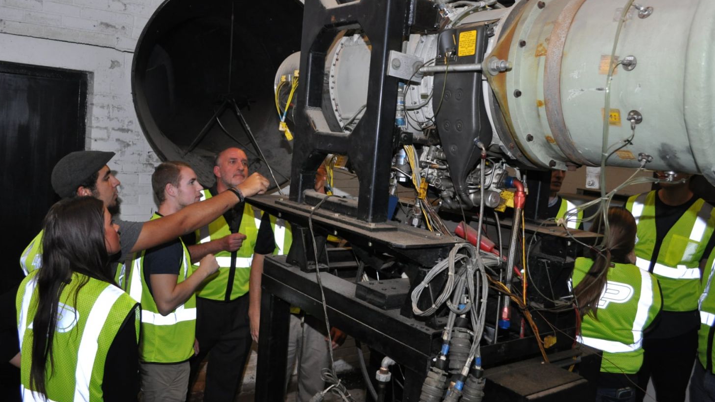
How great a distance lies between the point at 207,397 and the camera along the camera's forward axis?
10.5 ft

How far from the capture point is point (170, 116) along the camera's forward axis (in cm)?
361

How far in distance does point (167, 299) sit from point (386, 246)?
1.55 meters

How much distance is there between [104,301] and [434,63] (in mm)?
1248

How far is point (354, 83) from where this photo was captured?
5.97 ft

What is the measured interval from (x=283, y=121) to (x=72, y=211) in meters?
0.79

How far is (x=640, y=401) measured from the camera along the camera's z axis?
131 inches

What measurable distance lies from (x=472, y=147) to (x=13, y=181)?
275cm

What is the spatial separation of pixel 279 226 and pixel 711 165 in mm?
2362

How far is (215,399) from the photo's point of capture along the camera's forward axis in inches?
126

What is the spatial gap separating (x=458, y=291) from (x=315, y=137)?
70 centimetres

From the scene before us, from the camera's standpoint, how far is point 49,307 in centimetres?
173

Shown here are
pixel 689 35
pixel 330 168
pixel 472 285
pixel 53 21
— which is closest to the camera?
pixel 689 35

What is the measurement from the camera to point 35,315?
1739 millimetres

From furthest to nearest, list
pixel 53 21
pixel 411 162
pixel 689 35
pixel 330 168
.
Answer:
pixel 53 21 > pixel 330 168 > pixel 411 162 > pixel 689 35

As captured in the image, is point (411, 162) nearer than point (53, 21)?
Yes

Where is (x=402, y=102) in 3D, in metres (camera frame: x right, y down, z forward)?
(0.14, -0.30, 1.72)

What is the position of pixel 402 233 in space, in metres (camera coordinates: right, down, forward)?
(0.12, 0.09, 1.52)

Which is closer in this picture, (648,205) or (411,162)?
(411,162)

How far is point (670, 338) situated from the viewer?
10.4ft

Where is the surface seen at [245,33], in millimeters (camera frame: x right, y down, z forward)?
(-712, -1073, 3575)

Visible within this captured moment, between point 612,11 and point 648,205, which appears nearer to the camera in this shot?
point 612,11

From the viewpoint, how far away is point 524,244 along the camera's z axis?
63.0 inches
